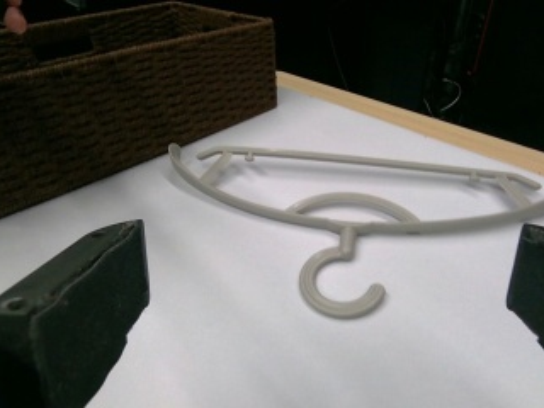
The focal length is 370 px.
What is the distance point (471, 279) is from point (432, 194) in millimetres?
108

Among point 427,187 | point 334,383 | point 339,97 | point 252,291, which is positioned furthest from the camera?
point 339,97

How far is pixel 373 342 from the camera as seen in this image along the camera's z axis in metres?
0.24

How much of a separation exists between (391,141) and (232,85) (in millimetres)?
215

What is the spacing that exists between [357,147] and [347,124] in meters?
0.06

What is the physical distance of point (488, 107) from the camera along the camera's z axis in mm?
1444

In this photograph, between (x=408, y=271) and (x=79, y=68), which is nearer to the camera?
(x=408, y=271)

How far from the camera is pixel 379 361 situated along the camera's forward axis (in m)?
0.23

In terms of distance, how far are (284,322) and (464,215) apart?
0.20 metres

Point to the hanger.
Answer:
(356, 211)

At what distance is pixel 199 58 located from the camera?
0.43 m

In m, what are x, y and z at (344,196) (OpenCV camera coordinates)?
(0.071, -0.007, 0.357)

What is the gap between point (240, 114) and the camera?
1.663ft

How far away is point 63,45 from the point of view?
1.909 feet

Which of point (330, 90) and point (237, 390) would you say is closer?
point (237, 390)

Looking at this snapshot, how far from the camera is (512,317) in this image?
244 millimetres

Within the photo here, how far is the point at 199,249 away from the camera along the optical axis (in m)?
0.33

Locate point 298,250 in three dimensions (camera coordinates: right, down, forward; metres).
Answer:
(0.023, 0.040, 0.312)
